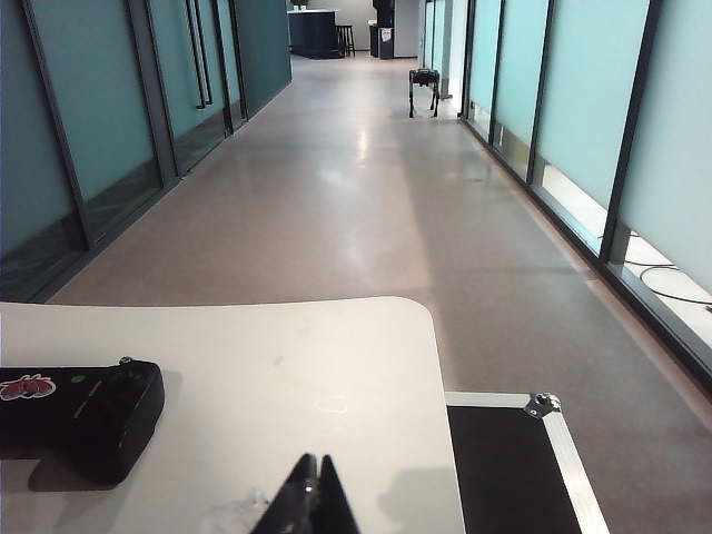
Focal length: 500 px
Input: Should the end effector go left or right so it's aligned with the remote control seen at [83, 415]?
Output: Left
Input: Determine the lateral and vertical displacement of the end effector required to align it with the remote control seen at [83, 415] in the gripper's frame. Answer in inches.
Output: Left 8.5 in; down 9.0 in
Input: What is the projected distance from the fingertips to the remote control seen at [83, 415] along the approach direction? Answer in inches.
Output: 8.4 in
